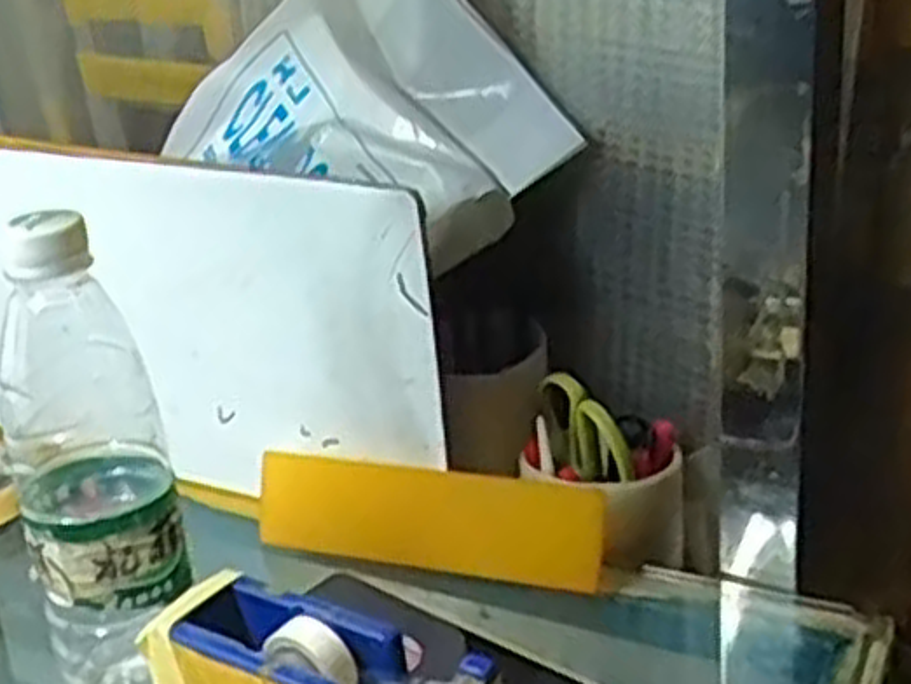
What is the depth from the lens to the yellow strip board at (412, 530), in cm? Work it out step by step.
Opposite edges: (260, 494), (604, 544)
Physical span across the view ~ 18.0 cm
Apparent span = sqrt((604 - 260)**2 + (544 - 494)**2) = 348 px
Focal length ~ 1190 px
Distance = focal length * physical span / apparent span = 1190 * 18.0 / 348 = 61.6 cm
